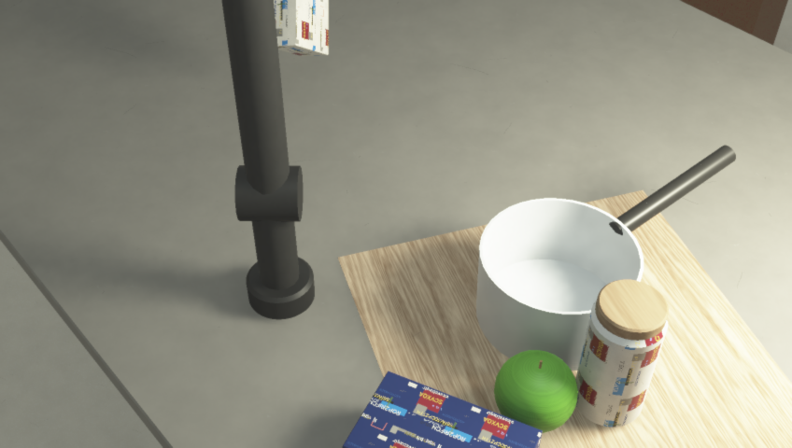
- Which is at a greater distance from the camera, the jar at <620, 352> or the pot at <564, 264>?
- The pot
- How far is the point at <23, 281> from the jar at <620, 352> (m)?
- ~1.874 m
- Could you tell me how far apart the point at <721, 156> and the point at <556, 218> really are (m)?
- ~0.198 m
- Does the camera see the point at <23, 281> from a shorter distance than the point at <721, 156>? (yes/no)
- No
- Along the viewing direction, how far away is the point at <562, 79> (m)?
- ~1.366 m
